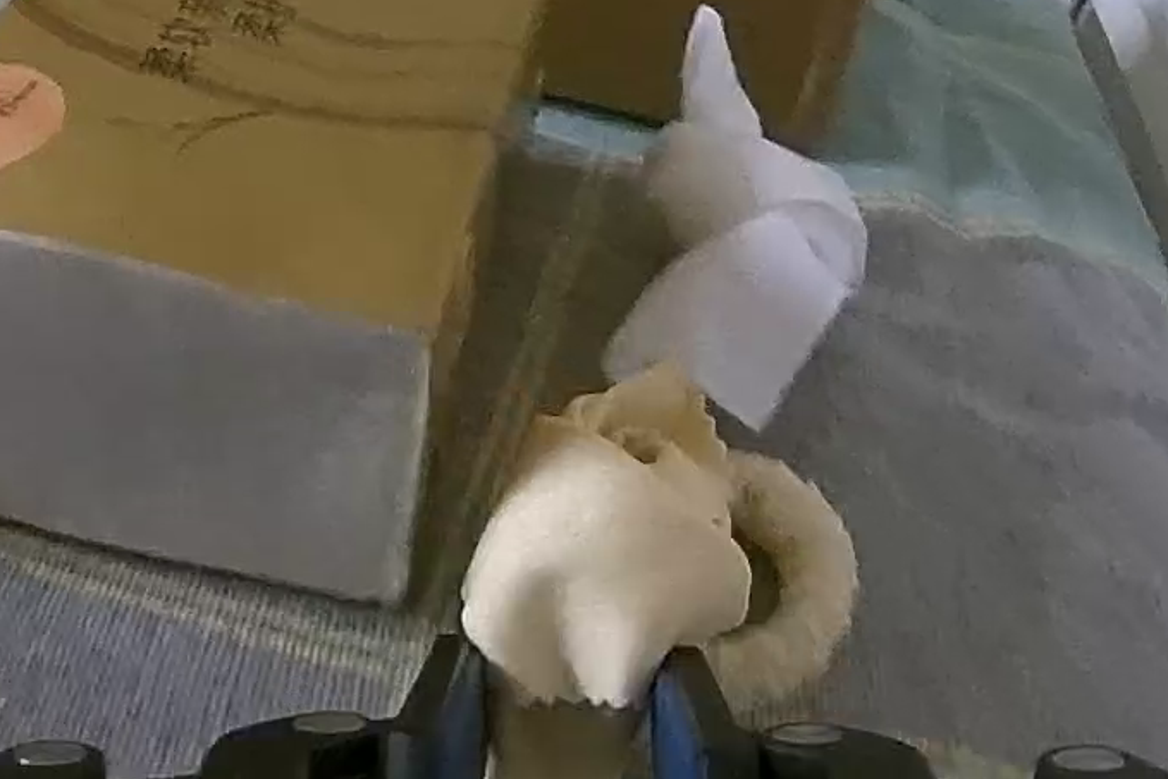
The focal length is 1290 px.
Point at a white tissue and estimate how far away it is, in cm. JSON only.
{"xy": [762, 279], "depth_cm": 21.6}
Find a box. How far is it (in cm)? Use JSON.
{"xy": [141, 272], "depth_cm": 16.0}
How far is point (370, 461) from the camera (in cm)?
17.4
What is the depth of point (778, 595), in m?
0.195
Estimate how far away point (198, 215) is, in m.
0.168
